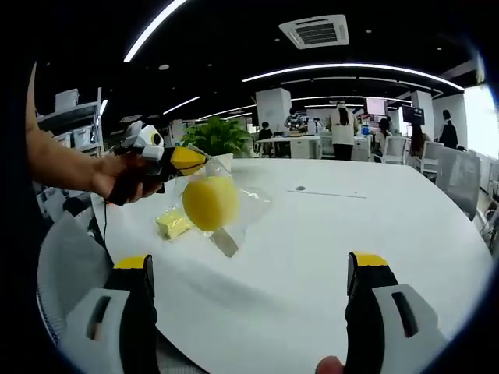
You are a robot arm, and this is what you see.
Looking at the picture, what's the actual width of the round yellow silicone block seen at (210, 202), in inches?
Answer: 2.9 inches
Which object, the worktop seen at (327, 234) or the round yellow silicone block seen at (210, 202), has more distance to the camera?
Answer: the worktop
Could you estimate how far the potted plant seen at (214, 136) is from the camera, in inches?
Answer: 28.7 inches
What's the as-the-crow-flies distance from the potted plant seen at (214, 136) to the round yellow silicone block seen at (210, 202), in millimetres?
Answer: 600 millimetres
